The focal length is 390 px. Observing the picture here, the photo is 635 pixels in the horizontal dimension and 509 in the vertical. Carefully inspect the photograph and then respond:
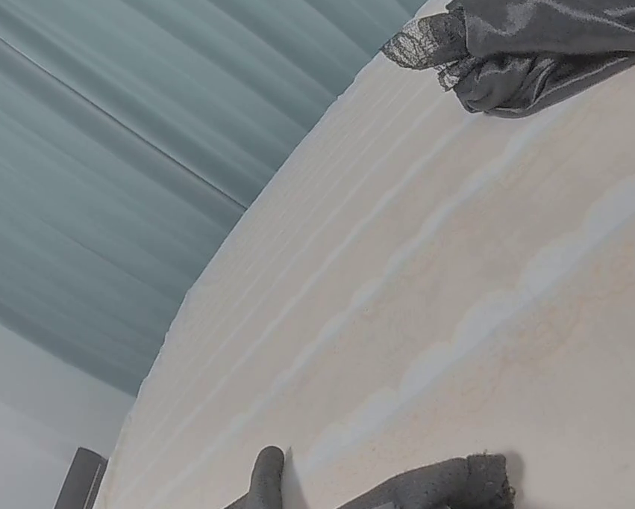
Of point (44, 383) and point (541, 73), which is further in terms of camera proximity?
point (44, 383)

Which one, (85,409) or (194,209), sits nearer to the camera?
(194,209)

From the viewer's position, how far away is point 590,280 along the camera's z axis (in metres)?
0.093

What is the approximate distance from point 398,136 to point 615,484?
1.063 ft

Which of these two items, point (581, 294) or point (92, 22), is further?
point (92, 22)

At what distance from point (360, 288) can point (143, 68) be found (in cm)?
164.4

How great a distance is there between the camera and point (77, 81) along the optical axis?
1.500 meters

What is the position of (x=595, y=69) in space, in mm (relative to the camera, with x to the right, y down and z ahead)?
(118, -87, 137)

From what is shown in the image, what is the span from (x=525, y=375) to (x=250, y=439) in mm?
193

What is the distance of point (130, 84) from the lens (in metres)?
1.508

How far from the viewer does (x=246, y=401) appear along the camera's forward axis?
27.8 cm

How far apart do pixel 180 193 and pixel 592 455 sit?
1.816 m

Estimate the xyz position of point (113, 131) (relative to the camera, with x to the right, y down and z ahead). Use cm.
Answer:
(-89.1, -53.5, 161.2)

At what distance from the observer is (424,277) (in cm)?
16.9

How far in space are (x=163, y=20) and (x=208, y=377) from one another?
1.483m

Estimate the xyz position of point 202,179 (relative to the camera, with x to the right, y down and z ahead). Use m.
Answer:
(-0.496, -0.322, 1.681)

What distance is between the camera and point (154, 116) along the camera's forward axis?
61.89 inches

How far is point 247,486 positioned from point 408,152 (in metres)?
0.256

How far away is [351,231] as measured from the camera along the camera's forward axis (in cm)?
29.4

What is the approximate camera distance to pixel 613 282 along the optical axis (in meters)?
0.086

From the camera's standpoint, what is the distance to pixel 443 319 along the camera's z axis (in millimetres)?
140

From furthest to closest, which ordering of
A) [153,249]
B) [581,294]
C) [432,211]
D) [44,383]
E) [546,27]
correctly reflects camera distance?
[44,383] → [153,249] → [432,211] → [546,27] → [581,294]

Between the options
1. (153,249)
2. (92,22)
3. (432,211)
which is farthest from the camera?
(153,249)
